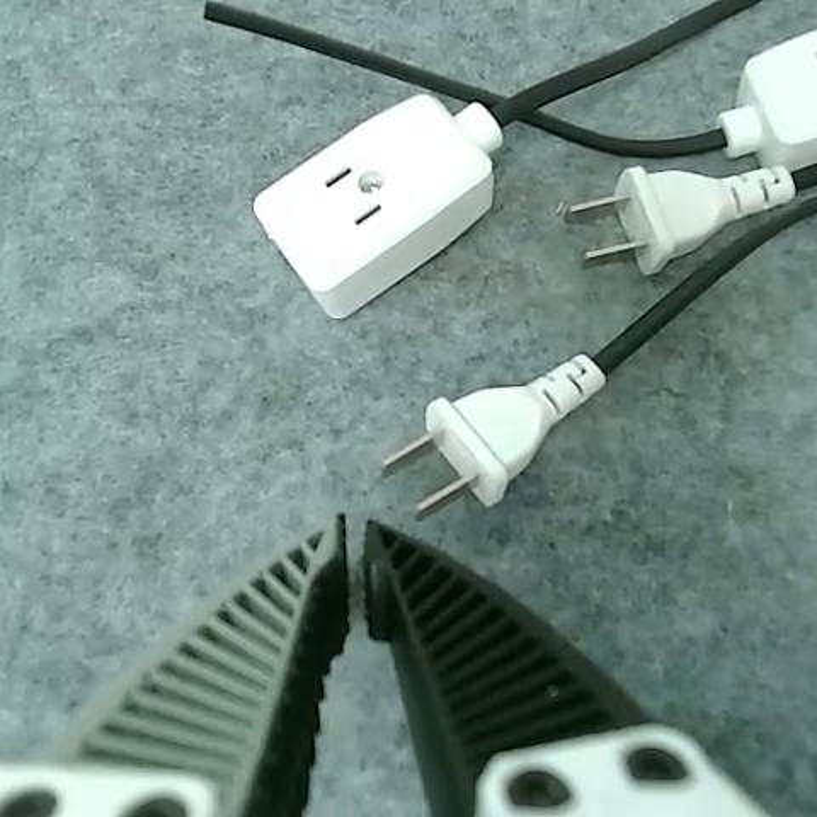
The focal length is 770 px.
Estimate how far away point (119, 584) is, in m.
0.145
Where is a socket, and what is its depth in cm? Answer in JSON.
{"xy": [378, 201], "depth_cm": 15.0}
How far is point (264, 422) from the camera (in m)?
0.153
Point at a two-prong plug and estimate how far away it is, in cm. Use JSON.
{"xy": [487, 439], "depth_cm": 14.2}
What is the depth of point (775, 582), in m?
0.148
